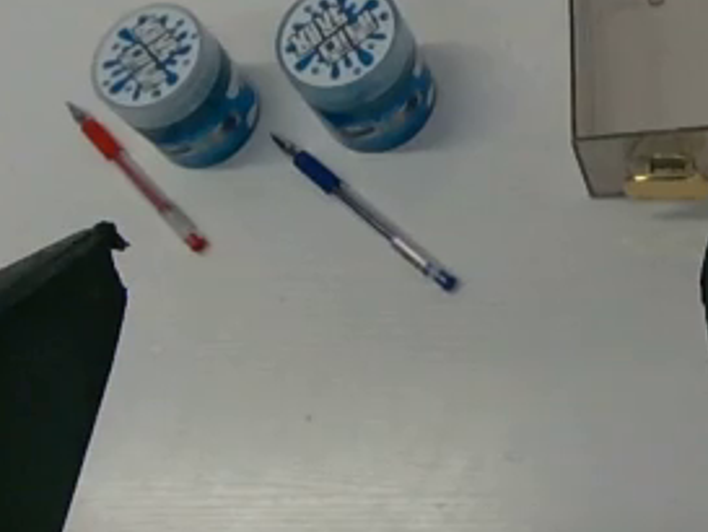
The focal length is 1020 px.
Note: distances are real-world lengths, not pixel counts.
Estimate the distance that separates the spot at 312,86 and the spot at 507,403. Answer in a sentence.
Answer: I'd say 173 millimeters.
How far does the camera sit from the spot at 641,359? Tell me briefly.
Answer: 461 millimeters from the camera.
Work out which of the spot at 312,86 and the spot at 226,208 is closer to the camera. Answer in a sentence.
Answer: The spot at 312,86 is closest.
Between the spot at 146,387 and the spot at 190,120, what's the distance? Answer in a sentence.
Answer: I get 136 millimeters.
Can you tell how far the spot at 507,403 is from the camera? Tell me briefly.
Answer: Depth: 475 millimeters.
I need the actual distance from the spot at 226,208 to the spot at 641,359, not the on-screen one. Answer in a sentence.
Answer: It's about 231 millimeters.
